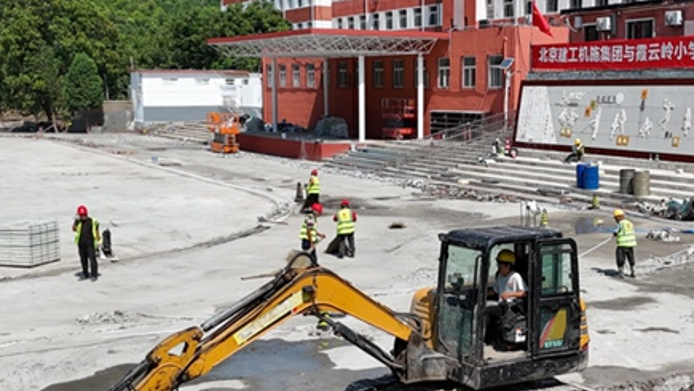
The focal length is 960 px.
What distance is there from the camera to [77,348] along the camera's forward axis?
15217mm

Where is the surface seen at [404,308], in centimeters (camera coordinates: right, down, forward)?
(105, 206, 1739)

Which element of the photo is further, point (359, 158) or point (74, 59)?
point (74, 59)

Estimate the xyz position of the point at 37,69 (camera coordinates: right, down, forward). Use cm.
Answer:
(-2204, -901, 7115)

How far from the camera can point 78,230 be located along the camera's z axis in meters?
20.6

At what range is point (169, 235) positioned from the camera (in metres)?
26.4

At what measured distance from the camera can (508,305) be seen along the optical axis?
9.82m

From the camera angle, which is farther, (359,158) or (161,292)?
(359,158)

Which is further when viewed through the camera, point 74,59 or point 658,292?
point 74,59

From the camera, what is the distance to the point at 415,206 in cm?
3164

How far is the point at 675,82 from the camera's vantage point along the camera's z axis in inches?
1305

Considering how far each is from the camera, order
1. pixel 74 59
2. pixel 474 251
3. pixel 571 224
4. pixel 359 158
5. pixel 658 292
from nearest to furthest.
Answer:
pixel 474 251 → pixel 658 292 → pixel 571 224 → pixel 359 158 → pixel 74 59

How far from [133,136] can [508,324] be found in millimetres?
60445

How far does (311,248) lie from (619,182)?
15060mm

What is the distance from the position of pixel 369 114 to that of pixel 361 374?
43.9 meters

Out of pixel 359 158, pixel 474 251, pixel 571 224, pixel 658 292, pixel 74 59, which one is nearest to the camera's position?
pixel 474 251

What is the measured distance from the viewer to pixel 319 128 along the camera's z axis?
54.0 metres

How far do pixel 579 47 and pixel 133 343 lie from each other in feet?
90.0

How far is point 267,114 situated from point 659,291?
51.0 m

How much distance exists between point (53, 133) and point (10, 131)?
4.99 meters

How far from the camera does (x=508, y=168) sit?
38002 mm

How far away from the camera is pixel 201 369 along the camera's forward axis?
853 cm

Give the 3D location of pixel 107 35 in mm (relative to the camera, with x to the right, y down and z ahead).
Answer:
(-18709, -12540, 77782)
